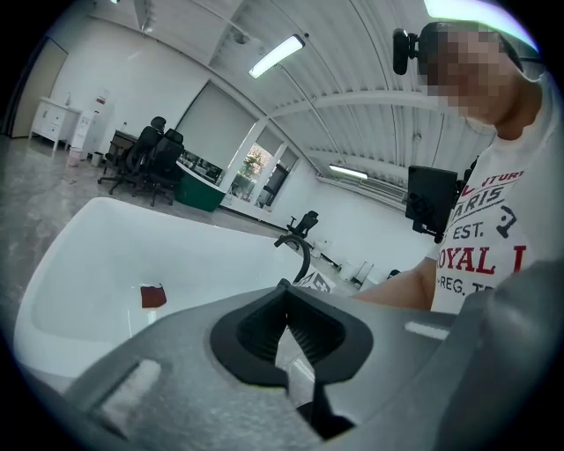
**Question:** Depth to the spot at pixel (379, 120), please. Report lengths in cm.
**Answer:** 150.5 centimeters

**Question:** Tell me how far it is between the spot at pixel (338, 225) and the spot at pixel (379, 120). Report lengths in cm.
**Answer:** 324.4 centimeters

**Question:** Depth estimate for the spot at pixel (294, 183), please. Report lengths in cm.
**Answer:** 450.1 centimeters

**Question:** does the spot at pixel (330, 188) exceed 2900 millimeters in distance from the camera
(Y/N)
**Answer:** Y

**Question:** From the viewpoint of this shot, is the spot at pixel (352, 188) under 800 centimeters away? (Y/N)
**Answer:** Y

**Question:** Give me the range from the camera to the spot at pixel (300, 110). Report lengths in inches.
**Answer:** 83.7 inches

